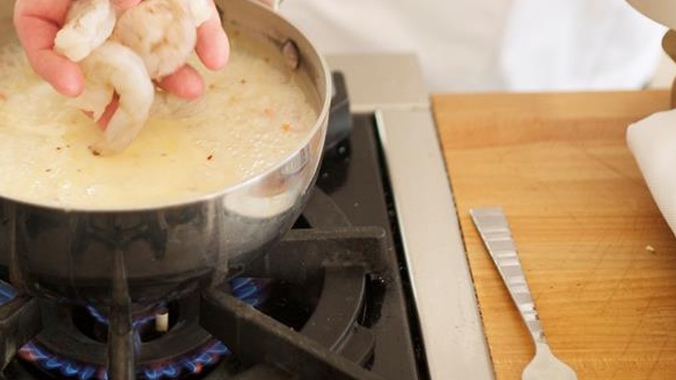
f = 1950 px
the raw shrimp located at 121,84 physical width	1.4 inches
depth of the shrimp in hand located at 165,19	36.1 inches
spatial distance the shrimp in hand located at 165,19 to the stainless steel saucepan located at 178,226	5.4 inches
